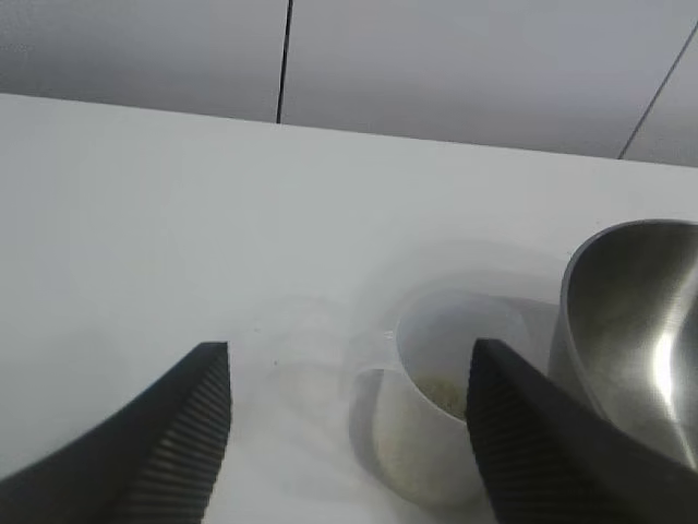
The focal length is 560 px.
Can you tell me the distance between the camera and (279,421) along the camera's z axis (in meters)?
0.28

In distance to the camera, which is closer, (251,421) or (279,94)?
(251,421)

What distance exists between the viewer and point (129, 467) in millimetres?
74

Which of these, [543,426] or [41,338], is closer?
[543,426]

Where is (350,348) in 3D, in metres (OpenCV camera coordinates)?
(-0.003, 0.058, 0.325)

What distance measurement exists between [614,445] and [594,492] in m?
0.01

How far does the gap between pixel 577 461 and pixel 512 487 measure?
2.7 centimetres

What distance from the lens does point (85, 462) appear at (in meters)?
0.07

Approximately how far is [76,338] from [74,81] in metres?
0.34

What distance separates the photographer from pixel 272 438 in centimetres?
27.5

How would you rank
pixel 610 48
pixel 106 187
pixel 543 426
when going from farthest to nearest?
pixel 610 48 > pixel 106 187 > pixel 543 426

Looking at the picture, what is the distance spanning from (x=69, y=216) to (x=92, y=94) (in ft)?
0.78

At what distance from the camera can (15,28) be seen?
0.51 m

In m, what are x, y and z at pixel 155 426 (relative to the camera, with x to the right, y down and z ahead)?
(-0.030, 0.027, 0.085)

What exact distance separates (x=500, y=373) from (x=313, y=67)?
1.607 feet

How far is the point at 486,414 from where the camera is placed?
0.11 meters

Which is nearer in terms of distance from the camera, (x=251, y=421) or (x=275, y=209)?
(x=251, y=421)

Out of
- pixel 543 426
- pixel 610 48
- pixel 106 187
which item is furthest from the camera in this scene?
pixel 610 48

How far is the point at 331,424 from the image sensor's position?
28.7 cm

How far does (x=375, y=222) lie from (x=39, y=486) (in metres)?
0.35

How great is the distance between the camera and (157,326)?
12.38 inches

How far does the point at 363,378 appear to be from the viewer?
0.31m

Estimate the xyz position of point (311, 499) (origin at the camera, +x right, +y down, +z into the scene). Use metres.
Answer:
(-0.020, 0.113, 0.255)
